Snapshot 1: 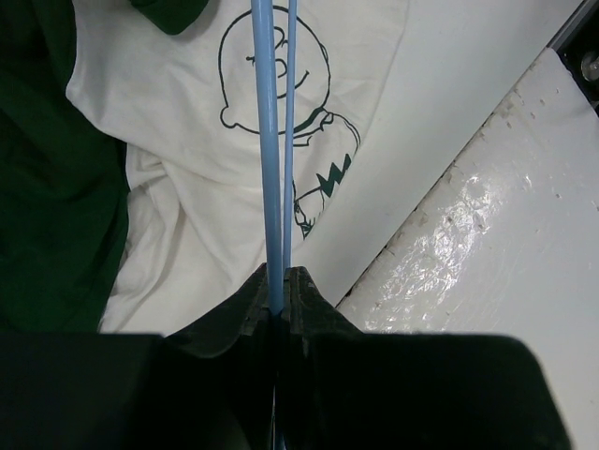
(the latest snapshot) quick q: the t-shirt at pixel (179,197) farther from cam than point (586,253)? no
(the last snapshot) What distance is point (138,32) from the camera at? 226 mm
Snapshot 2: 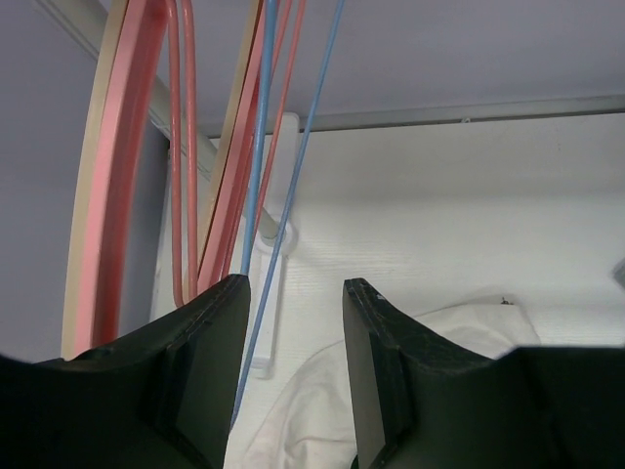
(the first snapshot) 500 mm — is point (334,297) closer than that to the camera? yes
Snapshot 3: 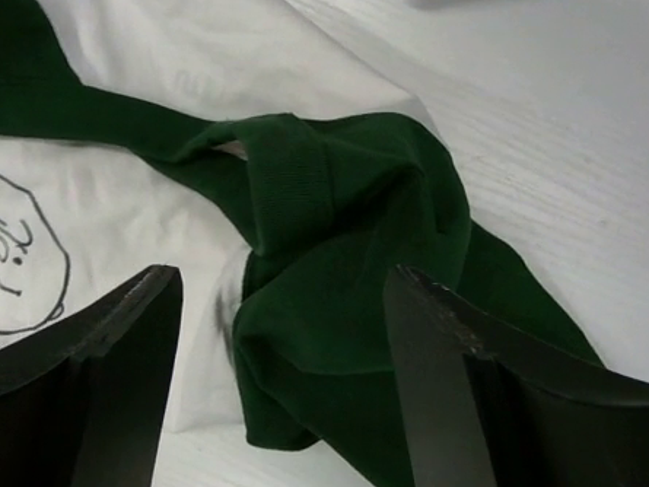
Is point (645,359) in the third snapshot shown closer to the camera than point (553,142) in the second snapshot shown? yes
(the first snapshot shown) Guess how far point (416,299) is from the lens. 343 mm
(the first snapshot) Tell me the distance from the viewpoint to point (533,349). 389 mm
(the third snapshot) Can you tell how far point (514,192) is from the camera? 267 mm
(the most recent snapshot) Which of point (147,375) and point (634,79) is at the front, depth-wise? point (147,375)
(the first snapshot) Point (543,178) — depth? 369 mm
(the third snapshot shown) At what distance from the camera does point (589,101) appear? 258 mm
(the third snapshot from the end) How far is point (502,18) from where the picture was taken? 338 mm
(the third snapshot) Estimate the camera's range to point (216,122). 235 mm
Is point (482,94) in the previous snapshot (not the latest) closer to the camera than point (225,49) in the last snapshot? no
